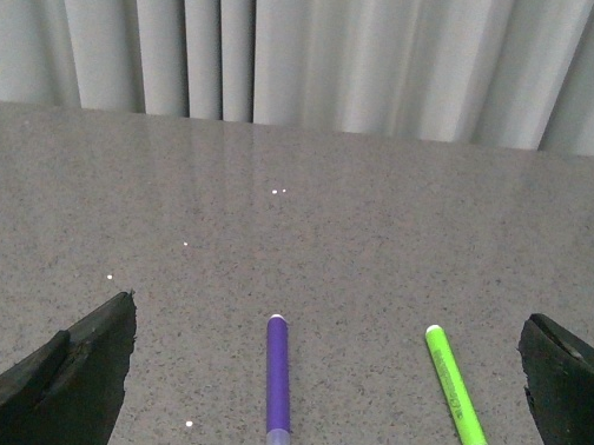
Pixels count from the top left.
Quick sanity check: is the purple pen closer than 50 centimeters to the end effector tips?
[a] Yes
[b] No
a
